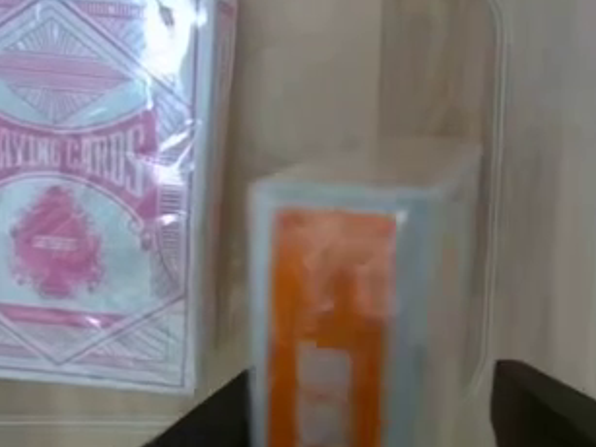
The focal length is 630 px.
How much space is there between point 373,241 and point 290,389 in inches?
0.80

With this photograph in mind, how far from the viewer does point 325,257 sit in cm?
6.8

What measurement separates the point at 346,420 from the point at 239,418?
0.015m

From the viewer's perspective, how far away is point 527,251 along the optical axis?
159 mm

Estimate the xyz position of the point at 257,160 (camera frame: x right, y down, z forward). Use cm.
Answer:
(-1.0, -1.5, 15.9)

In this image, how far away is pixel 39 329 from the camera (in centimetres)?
14.6

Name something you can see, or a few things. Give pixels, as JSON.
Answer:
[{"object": "clear bin", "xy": [565, 154]}]

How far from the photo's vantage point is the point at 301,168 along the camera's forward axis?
158 mm

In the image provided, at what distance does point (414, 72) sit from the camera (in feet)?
0.503

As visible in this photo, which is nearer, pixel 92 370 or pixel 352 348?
pixel 352 348

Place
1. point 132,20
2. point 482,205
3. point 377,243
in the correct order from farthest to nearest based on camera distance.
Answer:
point 482,205
point 132,20
point 377,243

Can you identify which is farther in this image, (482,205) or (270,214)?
(482,205)

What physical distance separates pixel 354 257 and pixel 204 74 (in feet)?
0.254

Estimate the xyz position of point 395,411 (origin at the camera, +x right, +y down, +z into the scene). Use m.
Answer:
(0.011, 0.022, 0.070)

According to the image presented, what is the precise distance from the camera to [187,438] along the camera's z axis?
7.3cm

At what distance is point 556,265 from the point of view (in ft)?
0.522

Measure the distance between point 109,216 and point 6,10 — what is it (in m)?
0.045

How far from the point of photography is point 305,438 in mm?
72
